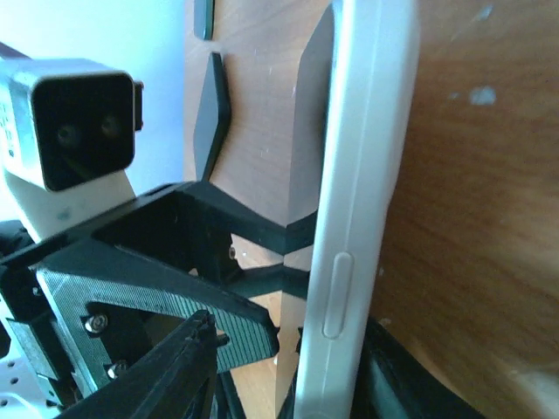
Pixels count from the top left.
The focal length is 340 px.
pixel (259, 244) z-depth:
6.1 inches
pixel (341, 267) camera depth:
2.4 inches
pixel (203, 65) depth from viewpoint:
14.4 inches
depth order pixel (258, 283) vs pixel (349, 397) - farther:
Pixel (258, 283)
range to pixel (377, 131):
2.2 inches
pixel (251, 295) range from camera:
6.7 inches
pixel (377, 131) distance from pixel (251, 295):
5.2 inches
